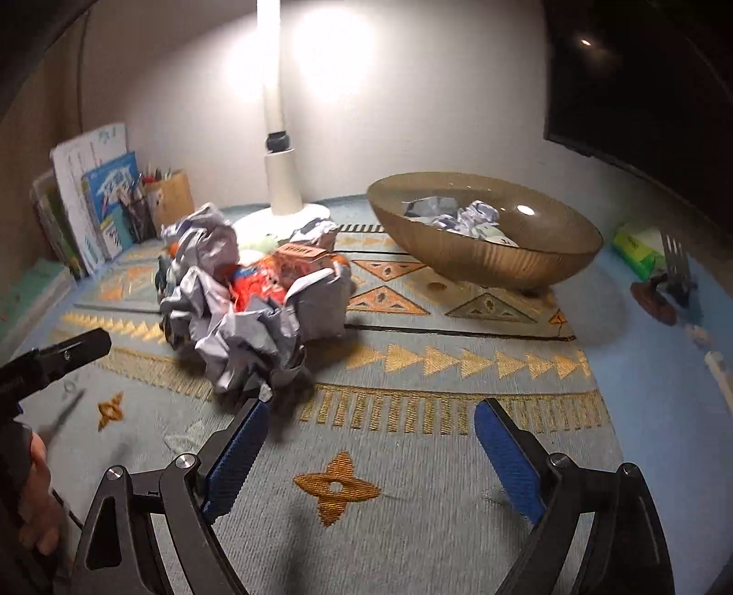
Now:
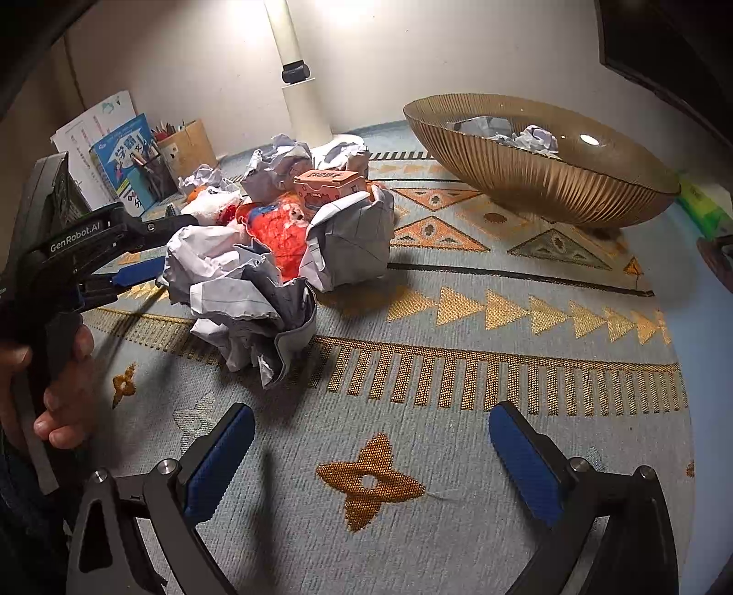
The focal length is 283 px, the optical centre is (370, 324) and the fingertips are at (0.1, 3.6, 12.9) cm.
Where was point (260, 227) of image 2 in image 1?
[242, 288]
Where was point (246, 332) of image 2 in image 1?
[252, 362]
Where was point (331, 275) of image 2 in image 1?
[303, 333]
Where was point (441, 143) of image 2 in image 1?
[395, 225]
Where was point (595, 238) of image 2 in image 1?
[523, 297]
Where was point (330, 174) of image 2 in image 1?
[303, 249]
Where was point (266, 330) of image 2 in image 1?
[266, 365]
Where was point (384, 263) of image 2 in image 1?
[342, 325]
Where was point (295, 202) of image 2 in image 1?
[271, 269]
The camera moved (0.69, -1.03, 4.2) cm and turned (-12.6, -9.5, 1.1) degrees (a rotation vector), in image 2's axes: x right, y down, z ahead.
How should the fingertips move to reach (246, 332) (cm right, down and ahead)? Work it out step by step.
In image 1: (252, 362)
Lens distortion: too large to triangulate
Depth by eye ~ 12.4 cm
Right of the camera ~ -5.8 cm
Down from the camera ~ 0.4 cm
From the fingertips = (right, down, depth) - fingertips = (-5.8, 0.4, 12.4) - (0.1, 3.6, 12.9) = (-5.9, -3.2, -0.5) cm
If I closed now, would that point be between the fingertips? no
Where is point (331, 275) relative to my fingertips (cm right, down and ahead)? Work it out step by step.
In image 1: (303, 333)
Lens distortion: small
With the camera's turn undone = (303, 333) rotated by (12.6, 9.5, -1.1) degrees = (350, 271)
Parallax in x = 350 - 331 = 19 px
Pixels from centre = 350 - 370 = -20 px
Depth = (focal length * move right - pixels from centre * move ahead) / parallax = (283 * 0.69 - (-20) * 4.2) / 19 = (195.27 - (-84)) / 19 = 279.27 / 19 = 14.7 cm
Right of the camera = (x - centre x) * depth / focal length = (331 - 370) * 14.7 / 283 = -2.0 cm
Down from the camera = (y - centre y) * depth / focal length = (275 - 324) * 14.7 / 283 = -2.5 cm
From the fingertips = (right, down, depth) - fingertips = (-2.0, -2.5, 14.7) - (0.1, 3.6, 12.9) = (-2.1, -6.1, 1.8) cm
If I closed now, would that point be between the fingertips? no
